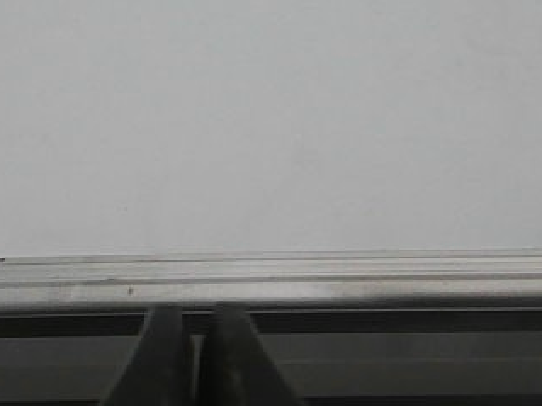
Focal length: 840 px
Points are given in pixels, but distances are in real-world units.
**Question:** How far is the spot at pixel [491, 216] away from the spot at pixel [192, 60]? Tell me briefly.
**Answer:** Around 12.8 centimetres, point to point.

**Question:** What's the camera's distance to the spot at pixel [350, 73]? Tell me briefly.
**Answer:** 32.8 centimetres from the camera.

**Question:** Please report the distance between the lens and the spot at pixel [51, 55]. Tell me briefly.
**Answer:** It's 32.0 centimetres away.

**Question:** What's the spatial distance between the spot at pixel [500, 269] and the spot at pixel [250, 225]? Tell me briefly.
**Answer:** Straight line: 9.3 centimetres.

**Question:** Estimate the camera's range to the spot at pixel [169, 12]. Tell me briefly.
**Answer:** Around 32.6 centimetres.

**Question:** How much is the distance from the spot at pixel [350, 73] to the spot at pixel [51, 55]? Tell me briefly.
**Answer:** ~11.8 centimetres

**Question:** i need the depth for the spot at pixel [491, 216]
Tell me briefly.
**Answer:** About 32.6 centimetres from the camera.

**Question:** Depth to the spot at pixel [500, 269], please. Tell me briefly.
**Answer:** Somewhere near 32.3 centimetres.

